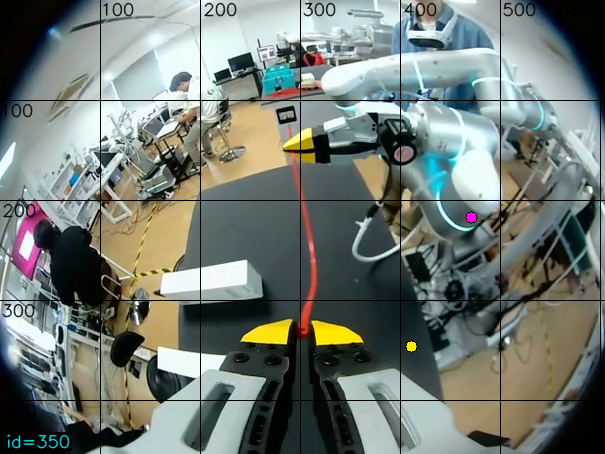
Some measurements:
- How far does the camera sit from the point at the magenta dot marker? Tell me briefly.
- It's about 9.4 inches away.
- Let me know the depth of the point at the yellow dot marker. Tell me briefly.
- It's roughly 14.7 inches from the lens.
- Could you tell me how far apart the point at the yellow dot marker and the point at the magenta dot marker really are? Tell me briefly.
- The distance is about 13.1 inches.
